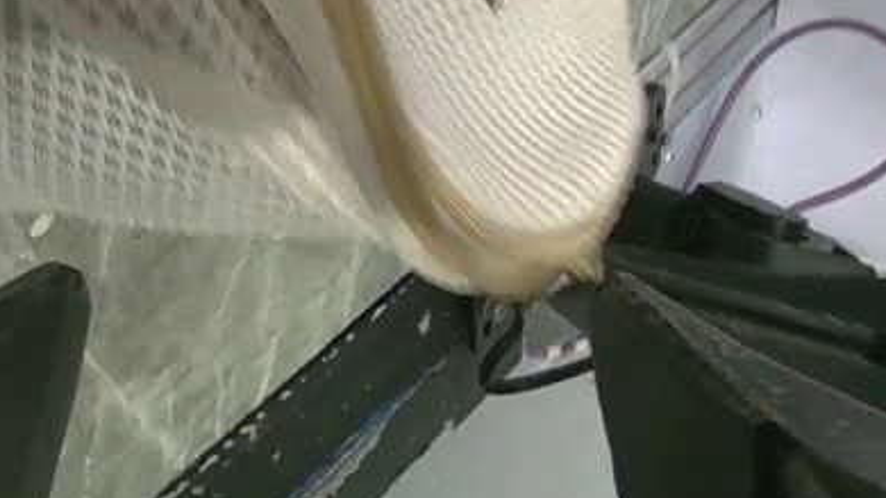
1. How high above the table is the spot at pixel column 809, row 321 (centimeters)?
Its height is 19.4 centimetres.
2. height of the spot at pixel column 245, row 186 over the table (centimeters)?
Its height is 11.7 centimetres.
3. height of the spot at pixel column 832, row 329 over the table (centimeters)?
Its height is 19.8 centimetres.
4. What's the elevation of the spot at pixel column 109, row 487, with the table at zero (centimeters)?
Its height is 0.0 centimetres.
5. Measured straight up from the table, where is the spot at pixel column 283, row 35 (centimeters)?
It's 13.1 centimetres up.
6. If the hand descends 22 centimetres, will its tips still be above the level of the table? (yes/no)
no
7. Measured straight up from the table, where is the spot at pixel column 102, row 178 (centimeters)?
It's 9.6 centimetres up.
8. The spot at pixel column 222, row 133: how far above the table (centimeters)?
Its height is 11.9 centimetres.
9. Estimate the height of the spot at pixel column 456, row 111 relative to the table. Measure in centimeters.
It's 13.9 centimetres up.
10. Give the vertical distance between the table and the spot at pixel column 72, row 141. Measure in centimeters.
Its height is 9.7 centimetres.
